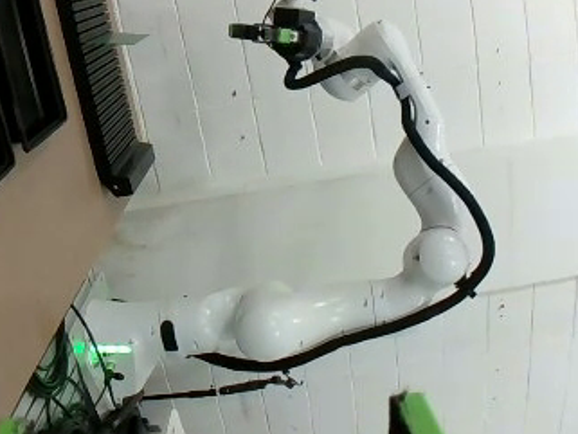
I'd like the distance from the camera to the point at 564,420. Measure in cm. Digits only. 264
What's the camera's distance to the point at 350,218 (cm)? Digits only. 221
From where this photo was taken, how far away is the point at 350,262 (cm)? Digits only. 226
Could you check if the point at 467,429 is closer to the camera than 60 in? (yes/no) no
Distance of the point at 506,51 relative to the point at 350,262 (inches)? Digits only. 35
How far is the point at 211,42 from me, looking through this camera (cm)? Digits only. 206
